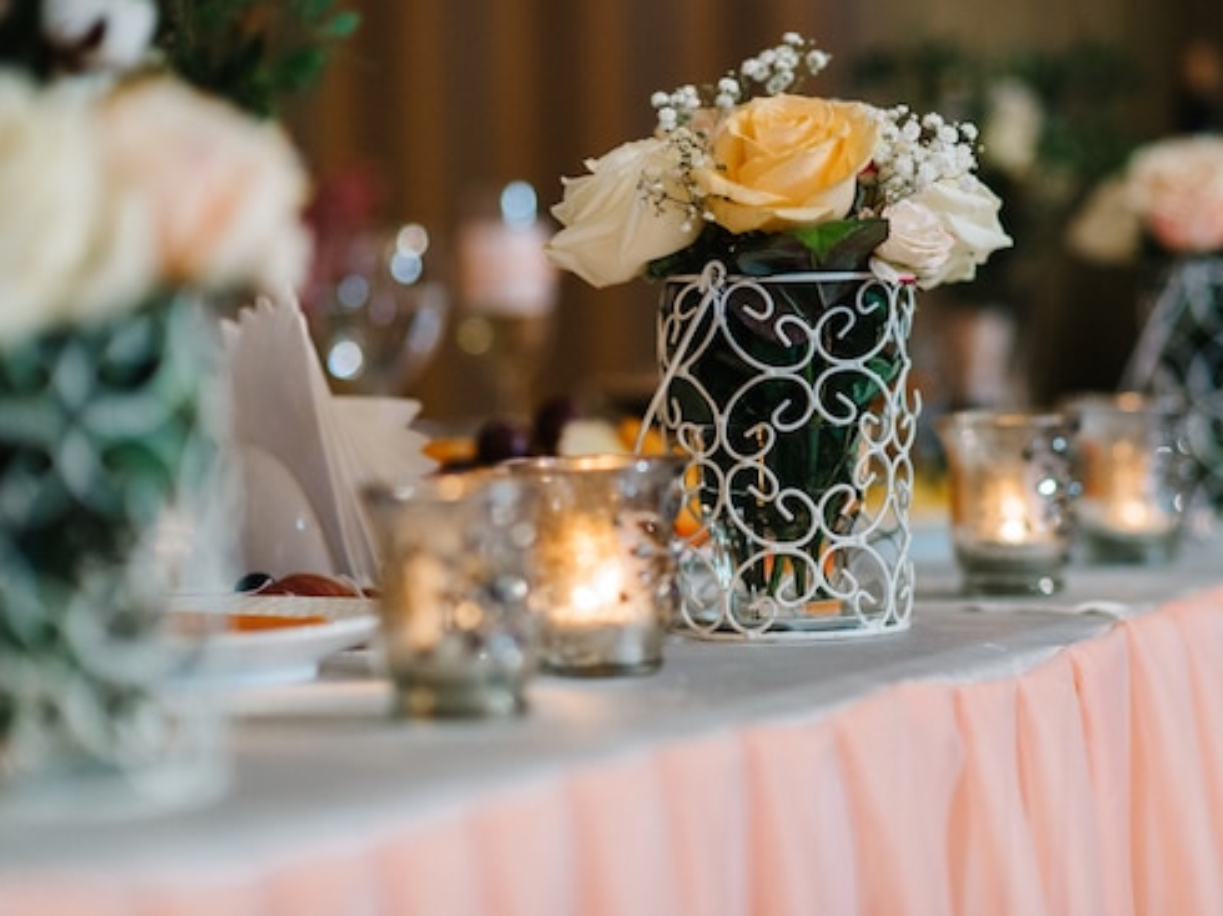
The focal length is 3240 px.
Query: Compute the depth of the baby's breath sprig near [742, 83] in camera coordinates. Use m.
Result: approx. 1.61 metres
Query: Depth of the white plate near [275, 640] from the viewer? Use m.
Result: approx. 1.37 metres
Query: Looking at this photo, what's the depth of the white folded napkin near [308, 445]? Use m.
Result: approx. 1.77 metres
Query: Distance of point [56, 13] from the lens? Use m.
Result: approx. 1.22 metres
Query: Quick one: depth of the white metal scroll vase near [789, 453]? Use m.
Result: approx. 1.59 metres
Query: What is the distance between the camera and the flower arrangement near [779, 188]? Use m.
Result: approx. 1.54 metres
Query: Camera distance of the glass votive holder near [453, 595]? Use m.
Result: approx. 1.30 metres
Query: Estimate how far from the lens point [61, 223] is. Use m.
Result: approx. 1.11 metres
